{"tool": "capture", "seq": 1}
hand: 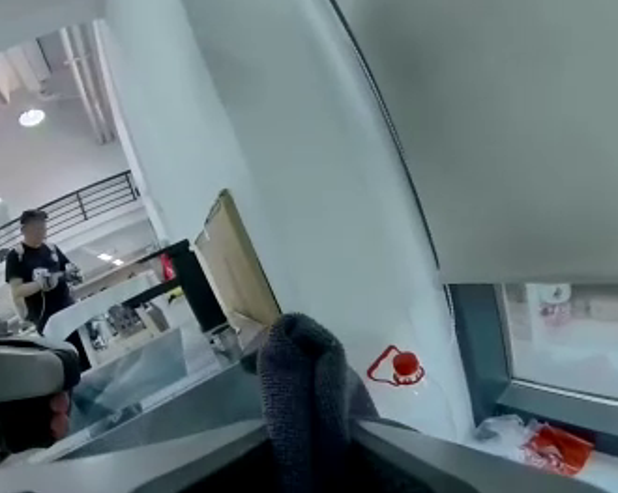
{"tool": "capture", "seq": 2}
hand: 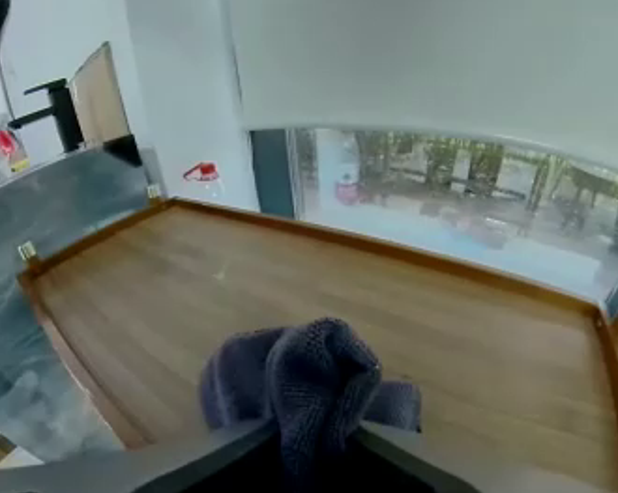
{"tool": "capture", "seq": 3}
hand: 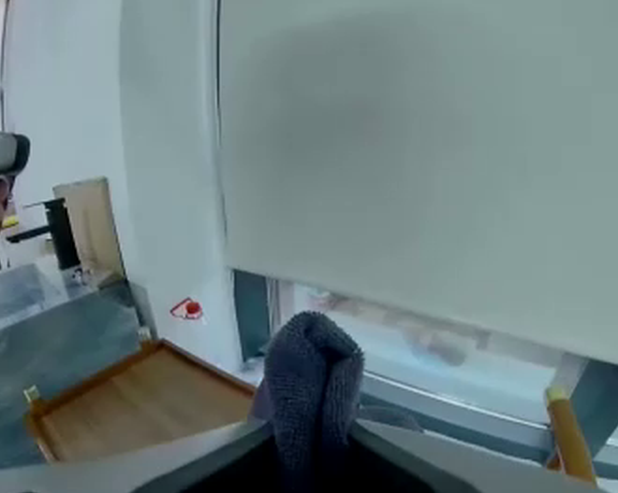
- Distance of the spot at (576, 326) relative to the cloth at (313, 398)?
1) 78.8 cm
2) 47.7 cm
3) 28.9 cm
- 2
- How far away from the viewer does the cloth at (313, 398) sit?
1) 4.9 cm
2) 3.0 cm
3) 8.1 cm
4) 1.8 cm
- 3
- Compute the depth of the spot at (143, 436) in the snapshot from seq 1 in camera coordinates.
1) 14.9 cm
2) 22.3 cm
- 2
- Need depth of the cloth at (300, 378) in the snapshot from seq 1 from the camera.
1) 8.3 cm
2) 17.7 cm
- 1
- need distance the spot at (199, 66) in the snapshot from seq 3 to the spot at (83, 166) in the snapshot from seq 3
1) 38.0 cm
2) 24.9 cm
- 1
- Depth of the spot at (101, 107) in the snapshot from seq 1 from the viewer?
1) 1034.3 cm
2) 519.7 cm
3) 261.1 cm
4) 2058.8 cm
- 2
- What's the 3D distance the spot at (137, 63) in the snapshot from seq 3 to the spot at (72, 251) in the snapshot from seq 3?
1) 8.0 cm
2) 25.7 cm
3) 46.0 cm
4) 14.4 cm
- 3
